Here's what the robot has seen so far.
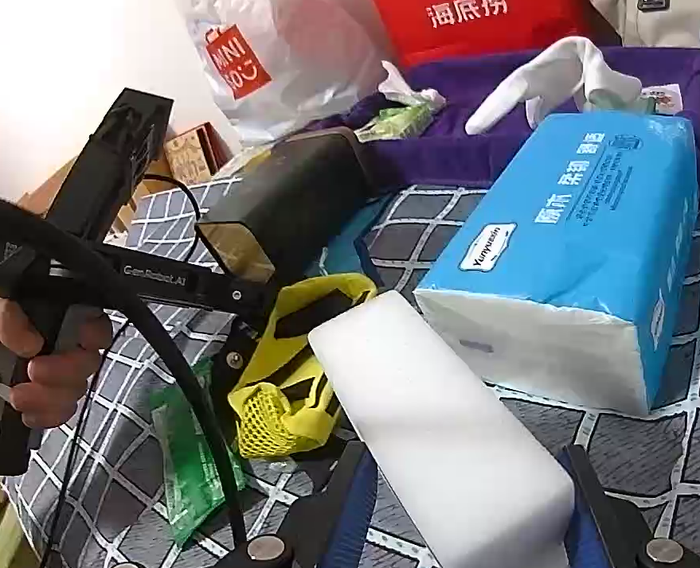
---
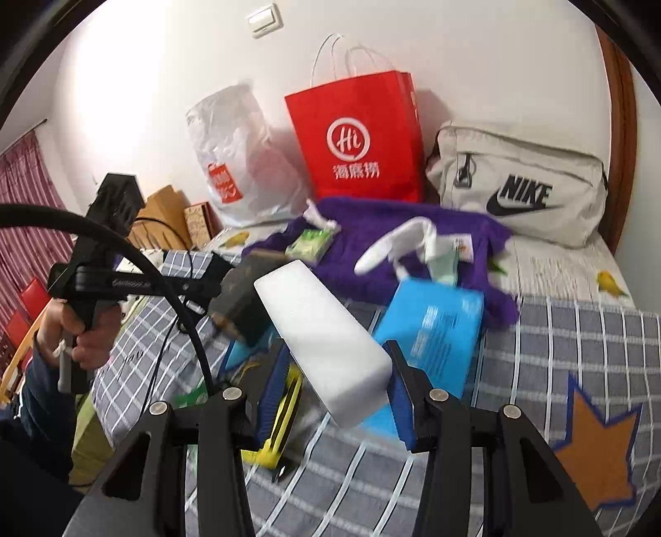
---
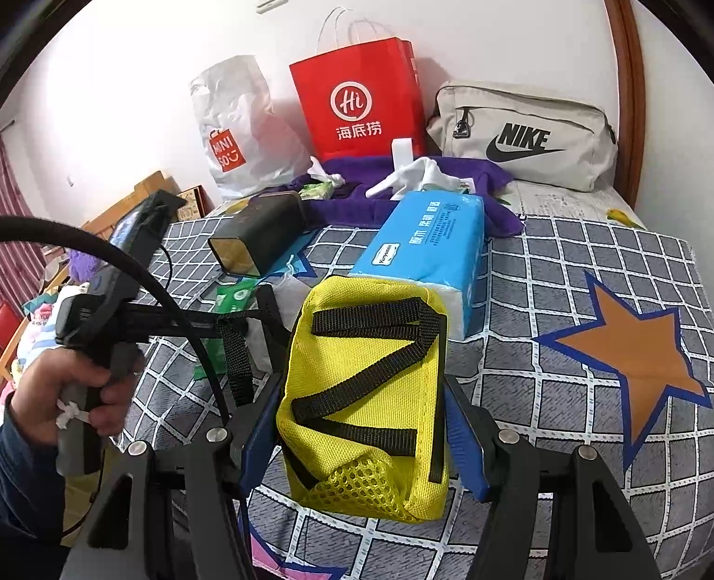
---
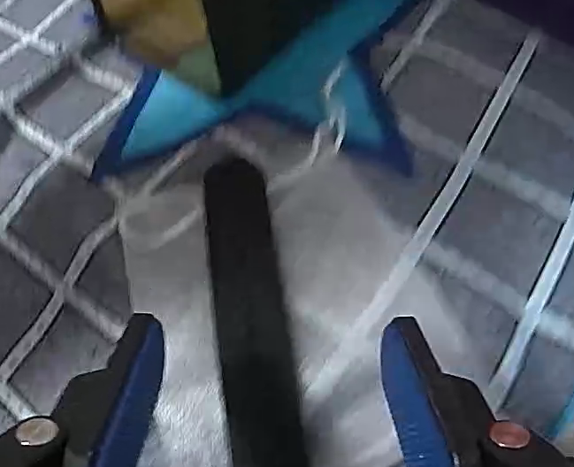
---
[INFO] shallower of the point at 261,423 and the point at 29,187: the point at 261,423
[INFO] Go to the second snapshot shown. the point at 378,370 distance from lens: 9.8 cm
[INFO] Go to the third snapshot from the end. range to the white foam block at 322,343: 11.1 cm
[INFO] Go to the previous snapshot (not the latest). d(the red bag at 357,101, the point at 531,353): 51.4 cm
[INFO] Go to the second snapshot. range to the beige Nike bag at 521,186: 30.1 cm
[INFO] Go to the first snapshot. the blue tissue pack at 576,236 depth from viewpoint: 16.1 cm
